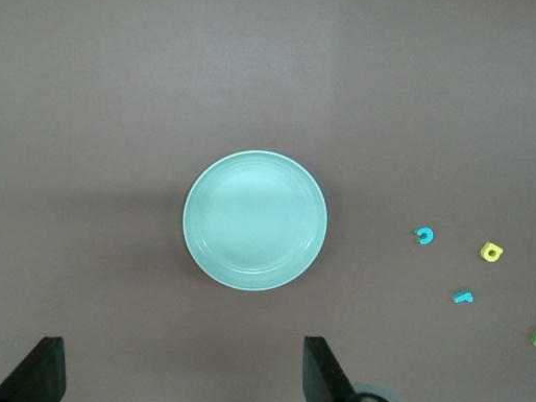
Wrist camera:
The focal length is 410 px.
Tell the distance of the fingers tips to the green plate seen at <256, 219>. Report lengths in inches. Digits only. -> 16.4
